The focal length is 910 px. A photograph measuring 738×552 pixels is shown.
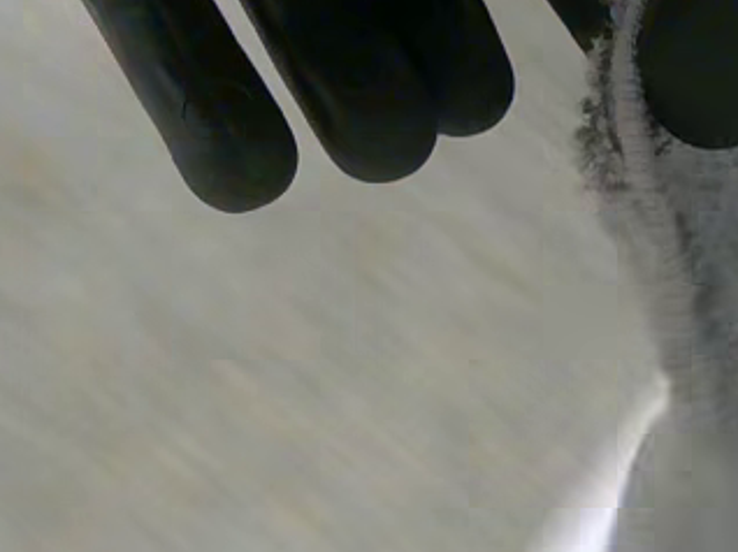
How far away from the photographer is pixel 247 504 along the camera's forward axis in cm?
58.9

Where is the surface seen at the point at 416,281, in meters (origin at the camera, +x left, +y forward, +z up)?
(-0.032, 0.597, -0.003)

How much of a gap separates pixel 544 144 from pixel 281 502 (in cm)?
28.5

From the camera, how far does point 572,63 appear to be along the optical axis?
60.7 cm

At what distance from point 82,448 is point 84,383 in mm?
39

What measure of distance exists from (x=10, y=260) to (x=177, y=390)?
130mm

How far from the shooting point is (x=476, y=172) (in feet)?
1.97

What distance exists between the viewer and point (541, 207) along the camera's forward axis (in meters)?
0.60

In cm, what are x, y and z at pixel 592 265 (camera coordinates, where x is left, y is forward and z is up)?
(-15.1, 60.3, 0.7)

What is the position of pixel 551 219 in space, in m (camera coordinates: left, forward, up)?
(-0.123, 0.603, 0.038)

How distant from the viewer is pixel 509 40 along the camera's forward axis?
23.82 inches

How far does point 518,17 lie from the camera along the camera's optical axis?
1.988ft

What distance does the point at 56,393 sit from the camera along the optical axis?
0.59 metres

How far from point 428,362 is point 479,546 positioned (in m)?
0.12

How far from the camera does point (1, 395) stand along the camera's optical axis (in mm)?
585

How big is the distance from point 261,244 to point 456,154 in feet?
0.46

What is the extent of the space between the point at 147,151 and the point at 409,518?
285 mm

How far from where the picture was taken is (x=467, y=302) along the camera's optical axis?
0.60 meters
